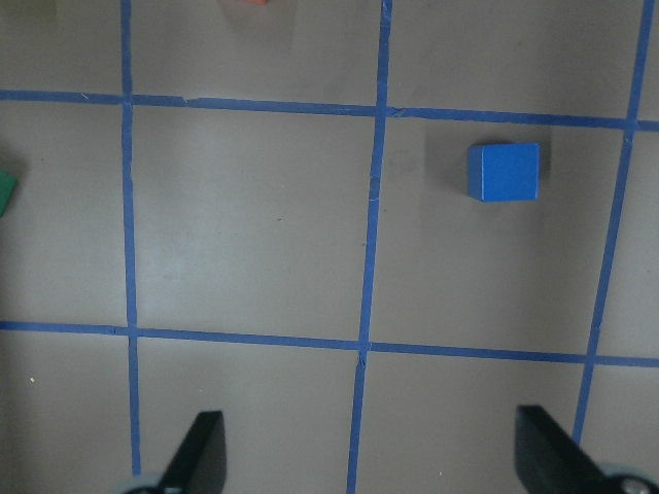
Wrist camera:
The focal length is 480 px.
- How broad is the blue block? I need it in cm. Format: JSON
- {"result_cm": 5.9}
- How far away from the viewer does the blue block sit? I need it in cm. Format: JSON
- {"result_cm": 41.1}
